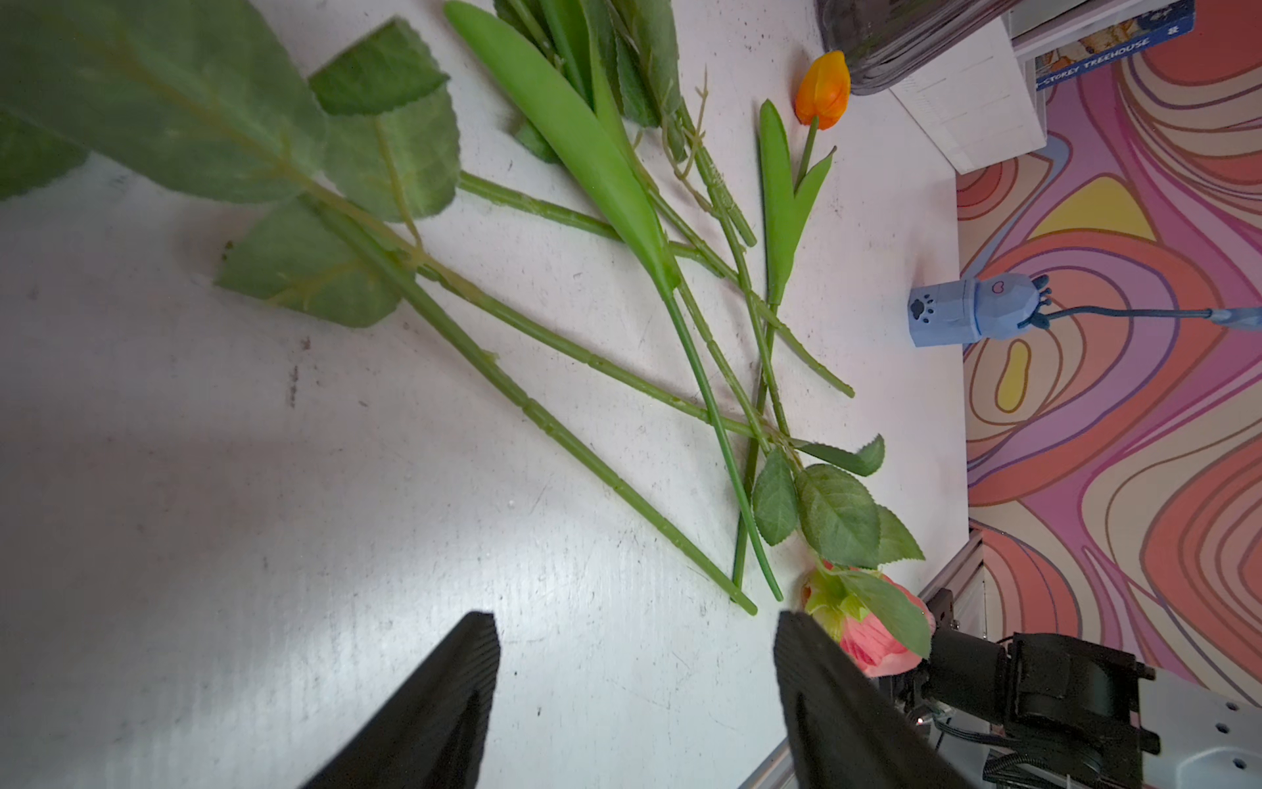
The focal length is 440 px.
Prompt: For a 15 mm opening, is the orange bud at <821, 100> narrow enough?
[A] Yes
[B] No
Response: [B]

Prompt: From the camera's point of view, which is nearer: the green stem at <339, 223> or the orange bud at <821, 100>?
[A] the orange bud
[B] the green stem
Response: [B]

